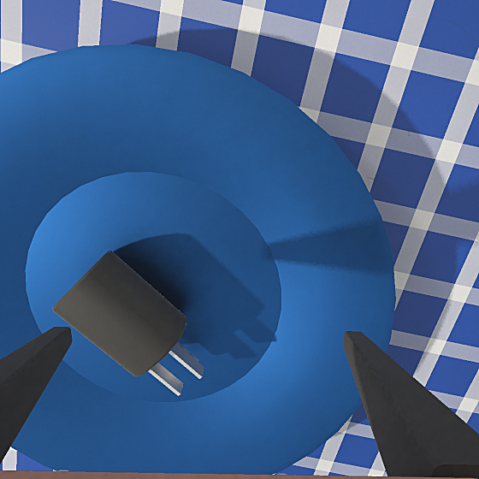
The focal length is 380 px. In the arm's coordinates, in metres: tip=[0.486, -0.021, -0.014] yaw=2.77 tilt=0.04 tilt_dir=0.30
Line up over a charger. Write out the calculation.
Charger: pixel (127, 320)
Going straight down, the gripper lands at: (219, 278)
Gap right in the image ≈ -0.032 m
Gap up in the image ≈ -0.006 m
Image right, in the arm's axes = (cos(yaw), sin(yaw)) = (cos(2.77), sin(2.77)) = (-0.932, 0.363)
Image up, in the arm's axes = (-sin(yaw), cos(yaw)) = (-0.363, -0.932)
Move = gap right × image right + gap up × image up = -0.032 × (-0.932, 0.363) + (-0.006) × (-0.363, -0.932) = (0.032, -0.006) m
Goal = tip + move = (0.486, -0.021) + (0.032, -0.006) = (0.518, -0.027) m
Length of the move = √(0.032² + (-0.006)²) = 0.033 m
Lined up before the move (within 0.02 m)? 0.033 ≥ 0.02, so no
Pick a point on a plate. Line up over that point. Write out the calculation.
Plate: pixel (204, 239)
Going straight down, the gripper lands at: (219, 278)
Gap right in the image ≈ -0.006 m
Gap up in the image ≈ 0.018 m
Image right, in the arm's axes = (cos(yaw), sin(yaw)) = (cos(2.77), sin(2.77)) = (-0.932, 0.363)
Image up, in the arm's axes = (-sin(yaw), cos(yaw)) = (-0.363, -0.932)
Move = gap right × image right + gap up × image up = -0.006 × (-0.932, 0.363) + 0.018 × (-0.363, -0.932) = (-0.001, -0.019) m
Goal = tip + move = (0.486, -0.021) + (-0.001, -0.019) = (0.485, -0.040) m
Length of the move = √((-0.001)² + (-0.019)²) = 0.019 m
Lined up before the move (within 0.02 m)? 0.019 < 0.02, so yes
